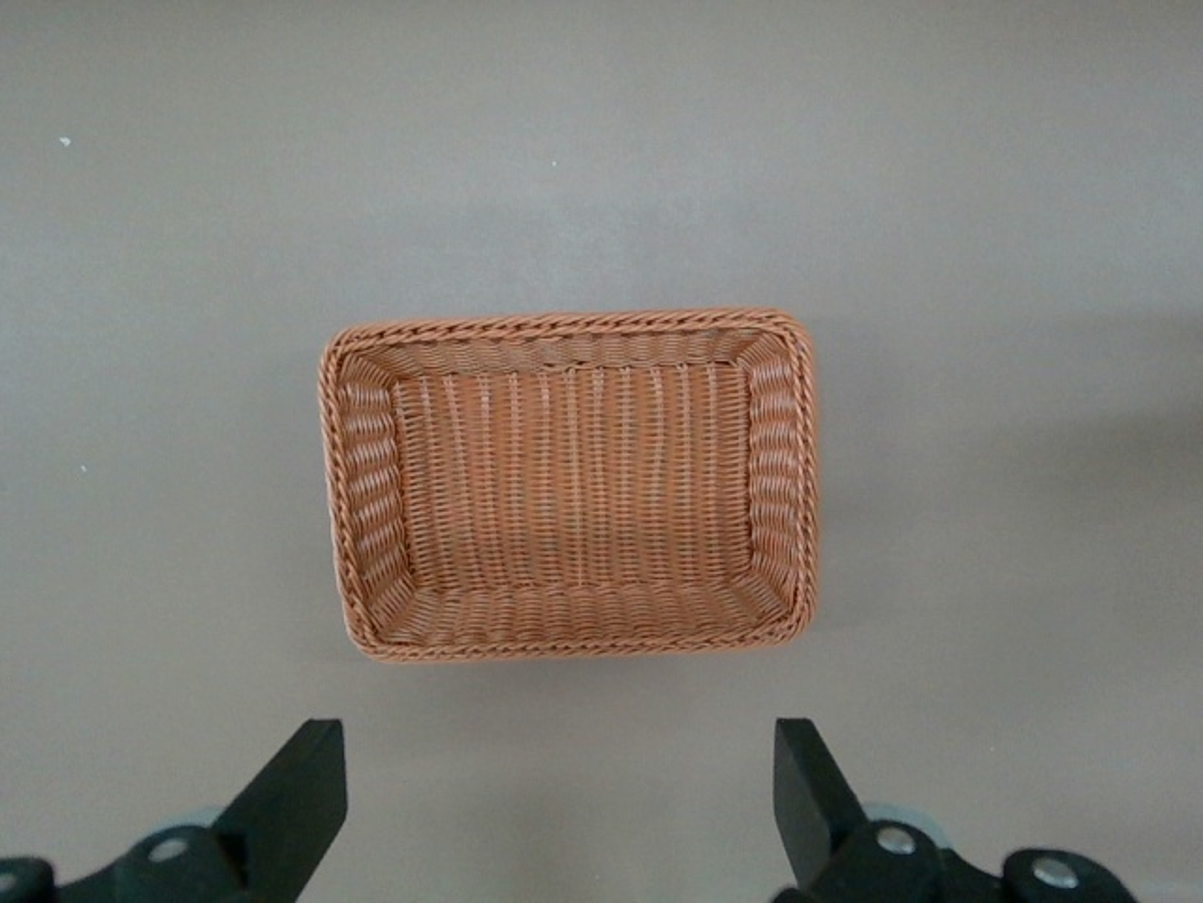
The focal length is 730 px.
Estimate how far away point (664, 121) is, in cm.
53.8
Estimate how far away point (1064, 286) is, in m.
0.56
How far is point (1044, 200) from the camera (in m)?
0.55
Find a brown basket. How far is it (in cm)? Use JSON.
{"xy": [561, 484], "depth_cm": 57.1}
